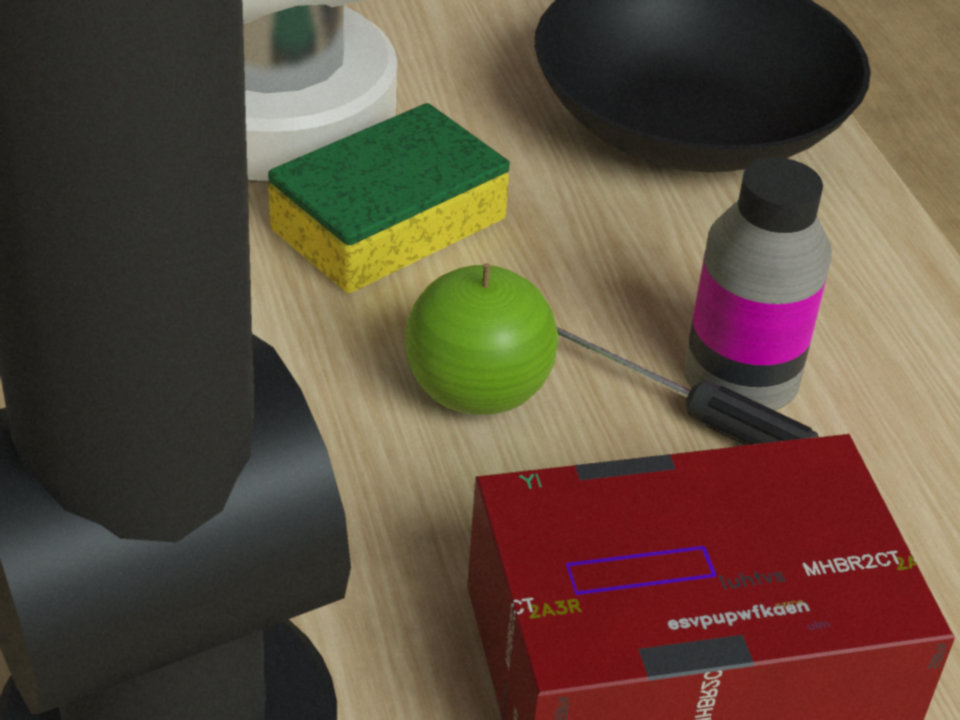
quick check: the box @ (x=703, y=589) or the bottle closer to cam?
the box

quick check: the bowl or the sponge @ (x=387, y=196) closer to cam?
the sponge

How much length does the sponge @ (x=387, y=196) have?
9.9 cm

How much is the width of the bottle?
4.7 cm

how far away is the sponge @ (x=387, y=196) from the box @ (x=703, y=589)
25.9 cm

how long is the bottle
9.5 cm

